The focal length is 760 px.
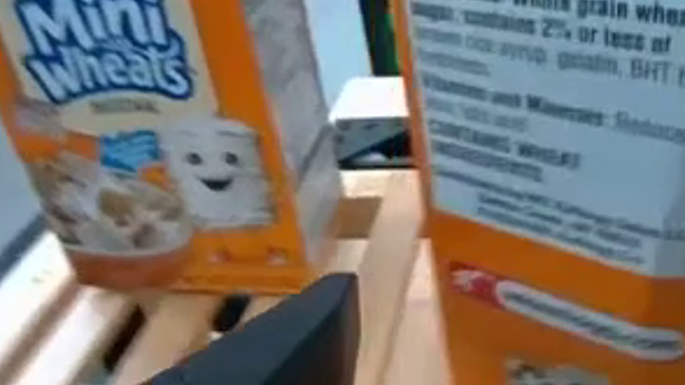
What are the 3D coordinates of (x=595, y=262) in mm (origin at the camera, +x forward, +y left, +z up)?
(96, -33, -9)

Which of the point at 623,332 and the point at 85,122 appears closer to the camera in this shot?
the point at 623,332

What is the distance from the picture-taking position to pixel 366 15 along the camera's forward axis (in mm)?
2056

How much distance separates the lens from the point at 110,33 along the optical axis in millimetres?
185

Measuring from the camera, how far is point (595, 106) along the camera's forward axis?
0.271 ft

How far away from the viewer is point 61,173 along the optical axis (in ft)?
0.698

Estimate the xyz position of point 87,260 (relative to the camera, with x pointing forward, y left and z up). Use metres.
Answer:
(0.229, 0.069, -0.019)

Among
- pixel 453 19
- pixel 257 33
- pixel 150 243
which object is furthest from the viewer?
pixel 150 243

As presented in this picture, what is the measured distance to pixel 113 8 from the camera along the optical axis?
0.181 metres

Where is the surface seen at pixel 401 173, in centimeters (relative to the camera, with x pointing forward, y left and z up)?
(26.0, -2.1, 0.6)

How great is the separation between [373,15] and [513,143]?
6.558 ft

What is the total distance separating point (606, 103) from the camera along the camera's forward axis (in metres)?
0.082

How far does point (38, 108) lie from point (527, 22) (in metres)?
0.152

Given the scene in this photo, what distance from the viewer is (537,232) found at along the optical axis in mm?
99

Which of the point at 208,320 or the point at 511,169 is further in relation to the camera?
the point at 208,320

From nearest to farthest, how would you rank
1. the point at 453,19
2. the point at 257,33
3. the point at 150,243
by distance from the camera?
the point at 453,19, the point at 257,33, the point at 150,243

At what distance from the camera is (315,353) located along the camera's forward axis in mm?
87

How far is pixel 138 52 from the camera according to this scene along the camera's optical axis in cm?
18.6

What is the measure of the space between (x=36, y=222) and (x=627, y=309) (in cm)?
223.3

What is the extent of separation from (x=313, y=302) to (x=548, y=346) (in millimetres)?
39

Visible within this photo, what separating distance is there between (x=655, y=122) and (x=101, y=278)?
18.6cm

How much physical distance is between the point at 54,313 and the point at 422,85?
176 millimetres
